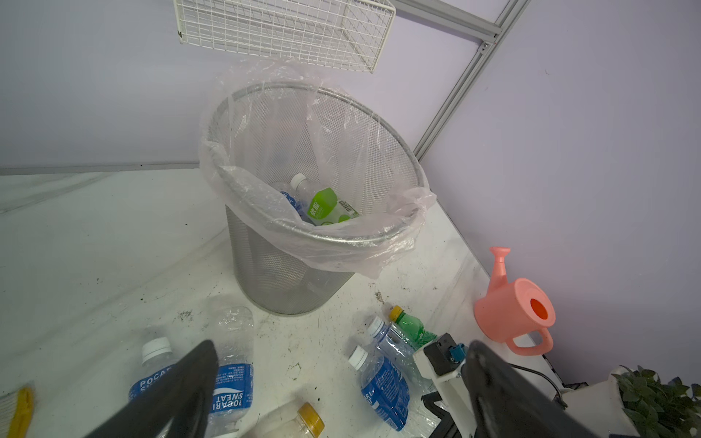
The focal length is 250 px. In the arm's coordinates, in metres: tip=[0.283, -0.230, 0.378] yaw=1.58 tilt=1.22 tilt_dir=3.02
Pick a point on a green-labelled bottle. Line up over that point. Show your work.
Green-labelled bottle: pixel (410, 323)
Spot straight below the gripper: (257, 427)
Gap right in the picture ≈ 0.247 m
Gap up in the picture ≈ 0.145 m
Picture right, in the arm's axes = (cos(yaw), sin(yaw)) = (cos(1.58), sin(1.58)) = (-0.009, 1.000)
Picture up, in the arm's axes = (-sin(yaw), cos(yaw)) = (-1.000, -0.009)
Move = gap right · picture right + gap up · picture up = 0.247 · (-0.009, 1.000) + 0.145 · (-1.000, -0.009) = (-0.147, 0.246) m
Target = tip + move = (0.283, -0.230) + (-0.147, 0.246) = (0.136, 0.016) m
Length of the move = √((-0.147)² + 0.246²) = 0.287 m
Lined up before the move (within 0.02 m)? 0.287 ≥ 0.02, so no
